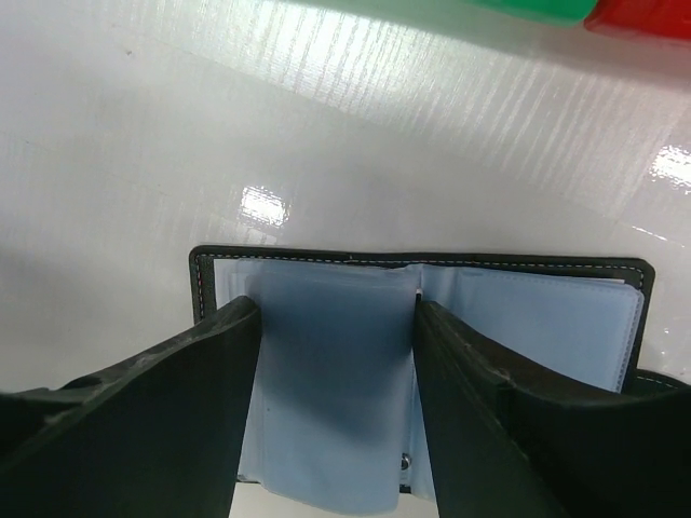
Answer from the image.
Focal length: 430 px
Looking through the camera, the point at (497, 73) is about one hundred twenty-eight millimetres away.
Measured point to point, the point at (267, 301) and the point at (497, 73) are one hundred two millimetres apart.
The segment joining the point at (273, 396) and the point at (59, 212) has a length of one hundred five millimetres.
The picture puts the point at (450, 84) at a depth of one hundred thirty-one millimetres.
The camera is separated from the point at (59, 212) by one hundred fifty-six millimetres.
